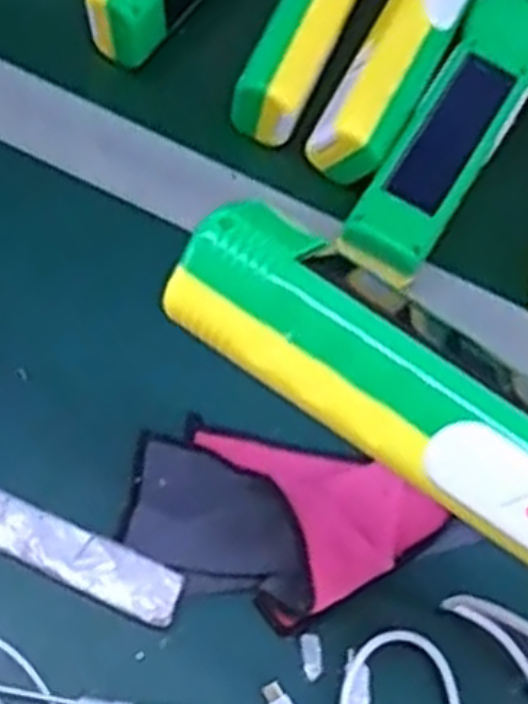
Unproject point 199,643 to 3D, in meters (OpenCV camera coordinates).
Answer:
(-0.028, 0.130, 0.443)

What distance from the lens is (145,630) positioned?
44.3 centimetres

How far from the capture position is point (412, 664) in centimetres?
45.1

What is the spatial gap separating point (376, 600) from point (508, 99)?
0.849 ft

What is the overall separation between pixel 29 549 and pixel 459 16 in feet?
1.127

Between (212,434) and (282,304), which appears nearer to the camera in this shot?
(282,304)

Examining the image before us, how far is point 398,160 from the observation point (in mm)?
526

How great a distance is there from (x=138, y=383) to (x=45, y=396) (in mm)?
45

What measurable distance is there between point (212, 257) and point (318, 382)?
0.132 ft

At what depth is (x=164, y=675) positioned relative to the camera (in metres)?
0.436

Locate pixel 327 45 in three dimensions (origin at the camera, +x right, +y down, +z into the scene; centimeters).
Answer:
(3.0, -15.2, 56.8)

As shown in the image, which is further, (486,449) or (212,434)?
(212,434)

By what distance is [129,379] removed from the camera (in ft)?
1.620

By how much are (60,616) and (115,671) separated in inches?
1.41

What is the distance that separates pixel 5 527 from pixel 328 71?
0.297m

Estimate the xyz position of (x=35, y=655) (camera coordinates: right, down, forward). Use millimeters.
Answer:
(-102, 135, 437)

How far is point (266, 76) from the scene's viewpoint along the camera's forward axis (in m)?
0.532

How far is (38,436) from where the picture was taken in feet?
1.573

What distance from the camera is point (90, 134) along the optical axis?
0.549m

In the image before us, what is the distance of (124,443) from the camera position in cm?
47.9
